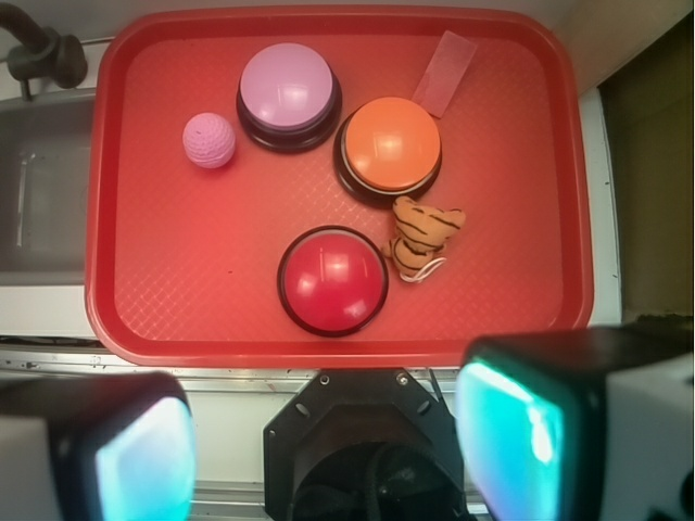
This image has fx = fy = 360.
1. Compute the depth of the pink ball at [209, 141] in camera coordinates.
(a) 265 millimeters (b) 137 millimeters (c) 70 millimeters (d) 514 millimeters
a
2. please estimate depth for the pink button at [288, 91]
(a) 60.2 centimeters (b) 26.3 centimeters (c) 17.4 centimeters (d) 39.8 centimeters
b
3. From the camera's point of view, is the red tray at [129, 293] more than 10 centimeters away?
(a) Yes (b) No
a
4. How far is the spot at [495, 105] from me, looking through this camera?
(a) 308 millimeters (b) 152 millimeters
a
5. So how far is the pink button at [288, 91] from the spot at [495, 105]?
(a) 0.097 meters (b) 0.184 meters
b
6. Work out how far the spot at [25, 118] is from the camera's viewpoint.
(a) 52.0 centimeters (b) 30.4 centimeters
b
